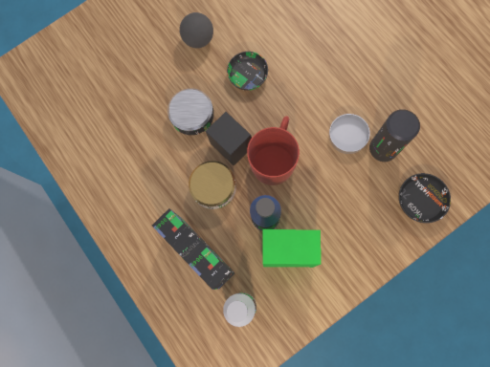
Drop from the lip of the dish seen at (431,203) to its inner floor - 15 mm
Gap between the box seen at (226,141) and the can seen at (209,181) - 12 mm
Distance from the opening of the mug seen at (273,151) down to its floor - 85 mm
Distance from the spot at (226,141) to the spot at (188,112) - 112 mm
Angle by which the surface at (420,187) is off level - 0°
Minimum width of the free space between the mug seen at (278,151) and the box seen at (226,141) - 8 mm
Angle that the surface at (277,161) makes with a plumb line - 90°
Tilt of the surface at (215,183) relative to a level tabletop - 0°
